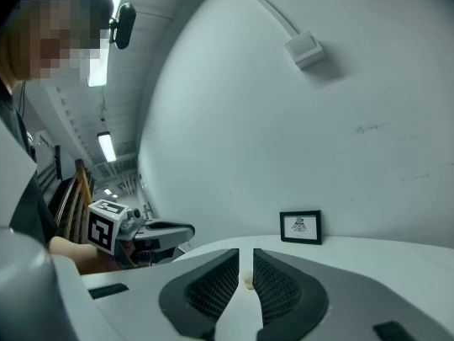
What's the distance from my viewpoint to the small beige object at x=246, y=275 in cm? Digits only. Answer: 30
